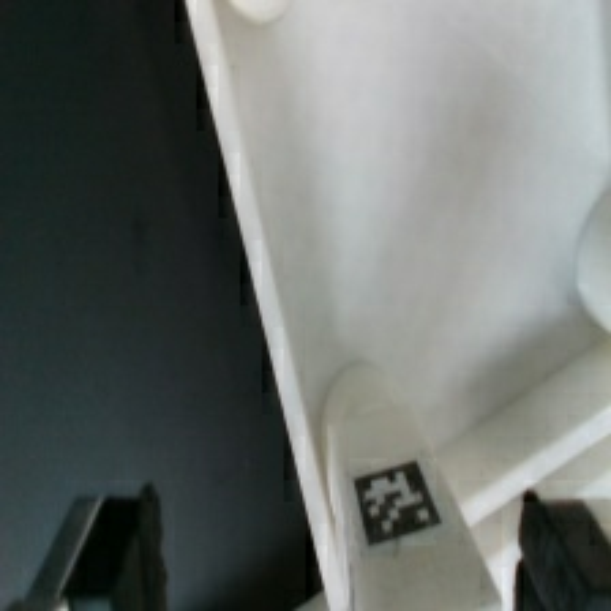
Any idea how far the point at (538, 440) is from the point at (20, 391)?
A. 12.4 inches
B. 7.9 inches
B. 7.9 inches

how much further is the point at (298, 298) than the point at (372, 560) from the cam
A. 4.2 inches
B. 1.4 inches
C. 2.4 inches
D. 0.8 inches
C. 2.4 inches

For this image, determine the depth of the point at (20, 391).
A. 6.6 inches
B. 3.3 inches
A. 6.6 inches

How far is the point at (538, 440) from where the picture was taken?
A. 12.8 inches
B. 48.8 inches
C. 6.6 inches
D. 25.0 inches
C. 6.6 inches

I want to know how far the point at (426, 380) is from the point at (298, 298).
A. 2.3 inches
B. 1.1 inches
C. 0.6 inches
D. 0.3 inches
A. 2.3 inches

